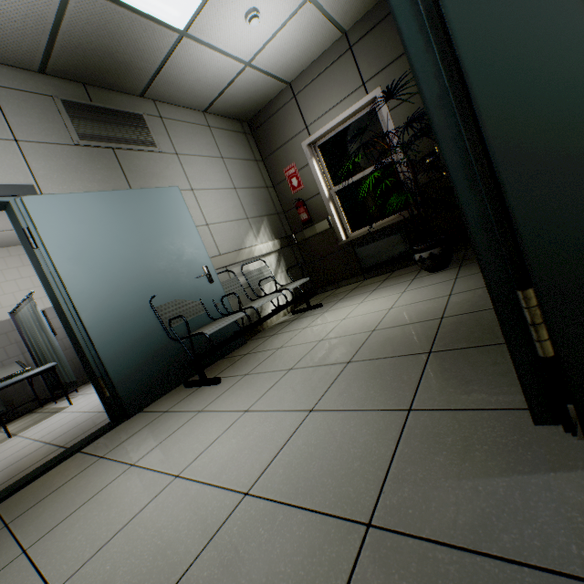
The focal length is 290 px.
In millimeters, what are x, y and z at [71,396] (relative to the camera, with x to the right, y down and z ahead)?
(-4107, 1947, 5441)

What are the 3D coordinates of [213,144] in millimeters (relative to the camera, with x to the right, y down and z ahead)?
(-1167, -2204, 4367)

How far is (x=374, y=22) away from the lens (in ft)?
12.2

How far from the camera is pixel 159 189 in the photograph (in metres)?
3.22

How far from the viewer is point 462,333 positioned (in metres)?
1.64

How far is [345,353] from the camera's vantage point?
2.04m

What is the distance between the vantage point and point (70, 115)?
289 cm

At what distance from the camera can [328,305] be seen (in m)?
4.02

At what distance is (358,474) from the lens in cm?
97

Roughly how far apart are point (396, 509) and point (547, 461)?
41 centimetres

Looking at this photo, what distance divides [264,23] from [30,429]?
19.3ft

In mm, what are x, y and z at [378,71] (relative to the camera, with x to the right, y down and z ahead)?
(1143, -2920, 3869)

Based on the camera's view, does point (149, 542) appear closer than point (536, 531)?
No

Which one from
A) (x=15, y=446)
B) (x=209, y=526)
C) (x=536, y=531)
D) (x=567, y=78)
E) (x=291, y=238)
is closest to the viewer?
(x=567, y=78)

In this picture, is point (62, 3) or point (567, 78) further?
point (62, 3)

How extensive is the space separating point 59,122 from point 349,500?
3823mm

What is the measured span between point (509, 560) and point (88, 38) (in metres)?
4.17

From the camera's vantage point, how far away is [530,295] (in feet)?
2.31

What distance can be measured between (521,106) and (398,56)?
412 centimetres

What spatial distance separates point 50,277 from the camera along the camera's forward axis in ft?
8.02

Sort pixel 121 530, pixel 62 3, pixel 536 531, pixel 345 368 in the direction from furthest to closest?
pixel 62 3
pixel 345 368
pixel 121 530
pixel 536 531

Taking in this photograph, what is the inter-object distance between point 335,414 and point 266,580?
2.25 feet

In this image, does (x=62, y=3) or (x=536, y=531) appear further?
(x=62, y=3)
